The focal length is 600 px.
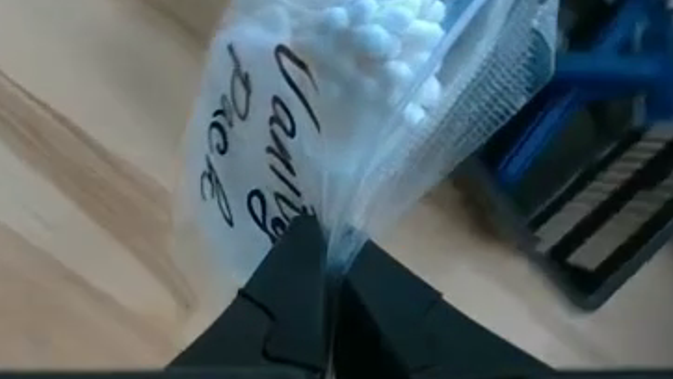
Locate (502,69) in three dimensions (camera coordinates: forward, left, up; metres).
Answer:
(0.118, -0.032, 0.023)

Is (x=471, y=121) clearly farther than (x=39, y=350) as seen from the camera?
No

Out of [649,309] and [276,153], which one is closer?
[276,153]

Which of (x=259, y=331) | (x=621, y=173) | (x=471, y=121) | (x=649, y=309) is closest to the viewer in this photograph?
(x=259, y=331)

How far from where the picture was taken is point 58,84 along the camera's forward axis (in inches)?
8.25

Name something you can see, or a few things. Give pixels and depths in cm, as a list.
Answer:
- white bag (363, 106): 10.4 cm

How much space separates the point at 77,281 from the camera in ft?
0.698

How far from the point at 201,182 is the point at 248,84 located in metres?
0.029

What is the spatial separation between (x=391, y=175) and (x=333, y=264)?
0.074 feet

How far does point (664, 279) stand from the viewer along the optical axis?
0.924 ft

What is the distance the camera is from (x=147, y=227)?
21.9 centimetres

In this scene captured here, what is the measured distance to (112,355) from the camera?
217 millimetres

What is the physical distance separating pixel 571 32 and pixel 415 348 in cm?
23.0

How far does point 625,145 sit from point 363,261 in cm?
20.9

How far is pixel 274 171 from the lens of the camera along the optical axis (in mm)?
118

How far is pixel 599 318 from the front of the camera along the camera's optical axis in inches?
10.73

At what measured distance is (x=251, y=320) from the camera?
70 mm

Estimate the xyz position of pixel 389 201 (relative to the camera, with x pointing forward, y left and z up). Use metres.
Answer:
(0.105, -0.009, -0.002)
